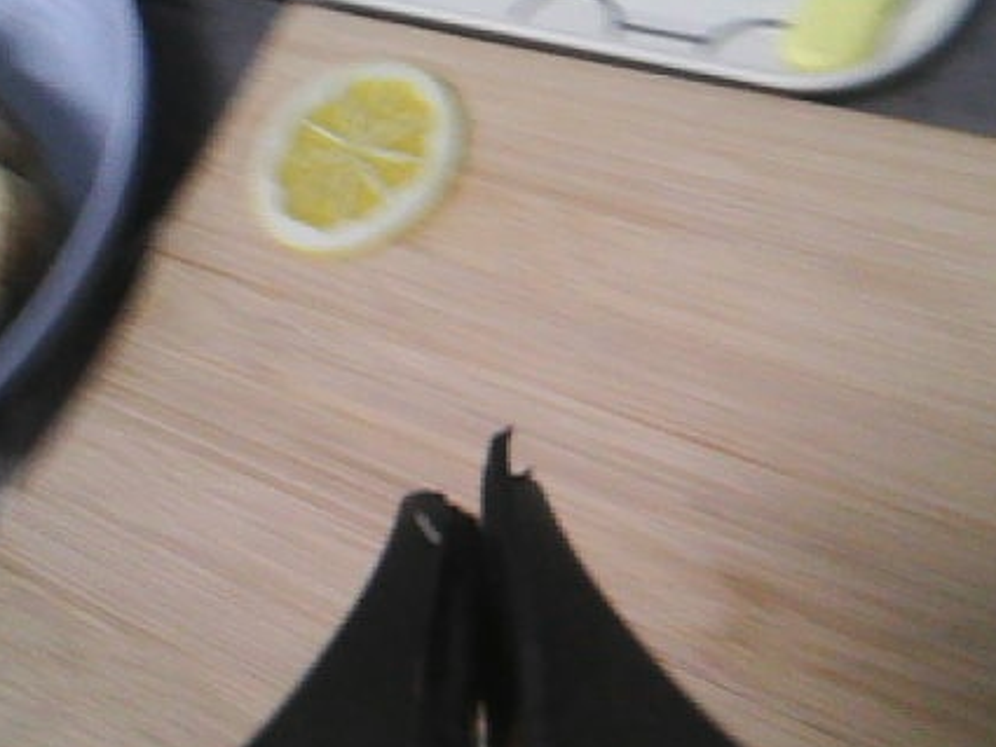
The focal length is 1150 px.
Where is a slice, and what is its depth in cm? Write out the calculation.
Location: (359, 158)
Edges: (257, 208), (460, 106)
Apparent span = √((460 - 257)² + (208 - 106)²) = 227 px
Real span ≈ 6.1 cm
Distance = focal length × real span / apparent span = 1150 × 6.1 / 227 = 30.9 cm
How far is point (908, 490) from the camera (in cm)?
23.3
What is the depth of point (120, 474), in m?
0.296
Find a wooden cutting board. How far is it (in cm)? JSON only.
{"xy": [854, 382], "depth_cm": 24.4}
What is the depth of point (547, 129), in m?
0.290
